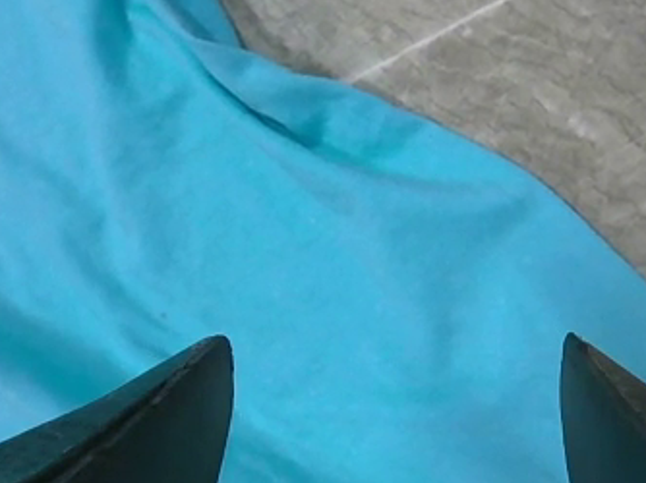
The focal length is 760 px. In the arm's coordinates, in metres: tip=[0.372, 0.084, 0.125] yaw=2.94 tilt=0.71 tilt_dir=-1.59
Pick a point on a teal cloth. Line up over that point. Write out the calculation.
Teal cloth: pixel (53, 184)
Going straight down, the gripper lands at: (459, 258)
Gap right in the image ≈ -0.149 m
Gap up in the image ≈ 0.025 m
Image right, in the arm's axes = (cos(yaw), sin(yaw)) = (cos(2.94), sin(2.94)) = (-0.980, 0.200)
Image up, in the arm's axes = (-sin(yaw), cos(yaw)) = (-0.200, -0.980)
Move = gap right · image right + gap up · image up = -0.149 · (-0.980, 0.200) + 0.025 · (-0.200, -0.980) = (0.141, -0.054) m
New position = tip + move = (0.372, 0.084) + (0.141, -0.054) = (0.513, 0.030) m
Distance to move = √(0.141² + (-0.054)²) = 0.151 m
Lined up to begin with (within 0.02 m)? 0.151 ≥ 0.02, so no
